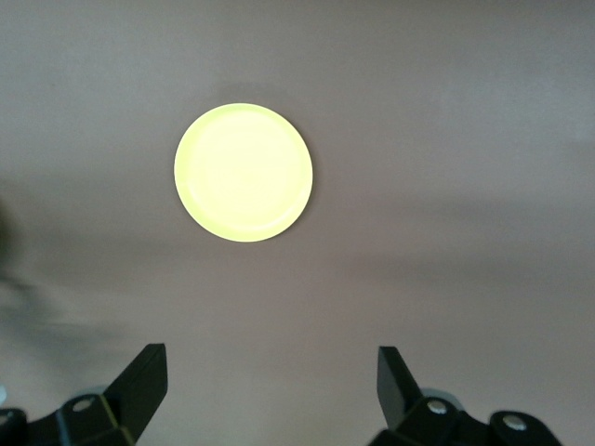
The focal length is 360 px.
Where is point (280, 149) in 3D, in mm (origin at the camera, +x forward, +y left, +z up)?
(481, 26, 101)

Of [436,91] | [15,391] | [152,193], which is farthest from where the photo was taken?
[15,391]

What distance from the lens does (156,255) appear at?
1.738 ft

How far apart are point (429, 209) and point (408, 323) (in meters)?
0.18

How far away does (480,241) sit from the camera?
0.51 metres

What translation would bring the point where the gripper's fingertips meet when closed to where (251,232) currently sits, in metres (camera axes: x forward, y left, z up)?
(0.343, 0.057, 0.048)

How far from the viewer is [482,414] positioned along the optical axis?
0.58m

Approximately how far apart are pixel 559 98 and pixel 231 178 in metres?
0.44

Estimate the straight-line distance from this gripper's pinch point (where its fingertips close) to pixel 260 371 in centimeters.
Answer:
44.8

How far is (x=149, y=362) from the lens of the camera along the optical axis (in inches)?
5.19

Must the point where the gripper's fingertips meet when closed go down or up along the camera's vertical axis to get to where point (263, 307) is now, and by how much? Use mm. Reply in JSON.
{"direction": "down", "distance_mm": 65}

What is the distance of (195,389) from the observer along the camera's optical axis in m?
0.59

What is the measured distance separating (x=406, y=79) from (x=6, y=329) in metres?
0.71

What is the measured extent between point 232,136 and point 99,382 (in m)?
0.46

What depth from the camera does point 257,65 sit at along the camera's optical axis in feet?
1.51

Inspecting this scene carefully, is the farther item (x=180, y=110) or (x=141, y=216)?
(x=141, y=216)

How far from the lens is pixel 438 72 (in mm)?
455

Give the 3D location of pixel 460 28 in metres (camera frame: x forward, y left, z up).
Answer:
(0.442, -0.199, 0.243)

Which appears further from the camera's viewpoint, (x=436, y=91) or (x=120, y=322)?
(x=120, y=322)

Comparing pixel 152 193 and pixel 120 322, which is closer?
pixel 152 193

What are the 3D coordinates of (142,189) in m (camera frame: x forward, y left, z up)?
(0.505, 0.222, 0.050)

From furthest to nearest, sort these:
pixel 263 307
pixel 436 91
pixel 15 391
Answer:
1. pixel 15 391
2. pixel 263 307
3. pixel 436 91

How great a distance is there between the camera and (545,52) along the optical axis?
445mm

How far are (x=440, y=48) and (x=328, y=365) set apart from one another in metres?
0.48

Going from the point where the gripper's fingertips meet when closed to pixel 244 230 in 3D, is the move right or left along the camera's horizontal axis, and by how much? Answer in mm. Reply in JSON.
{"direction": "left", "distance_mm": 68}

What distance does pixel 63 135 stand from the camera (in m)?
0.49

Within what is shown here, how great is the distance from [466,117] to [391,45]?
0.439ft
